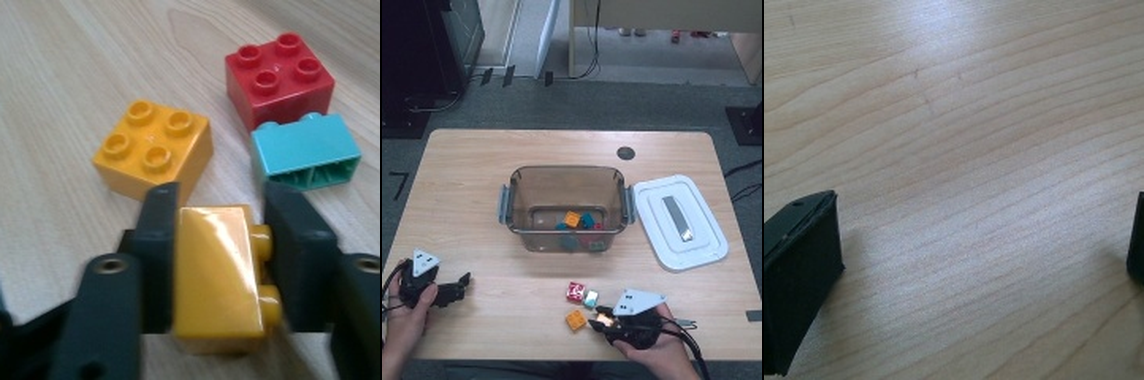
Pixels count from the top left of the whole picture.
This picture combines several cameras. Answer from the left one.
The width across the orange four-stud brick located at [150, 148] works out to 0.03 metres.
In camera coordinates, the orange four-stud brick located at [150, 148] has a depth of 0.11 metres.
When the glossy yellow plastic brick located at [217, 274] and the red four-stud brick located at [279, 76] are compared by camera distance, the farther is the red four-stud brick.
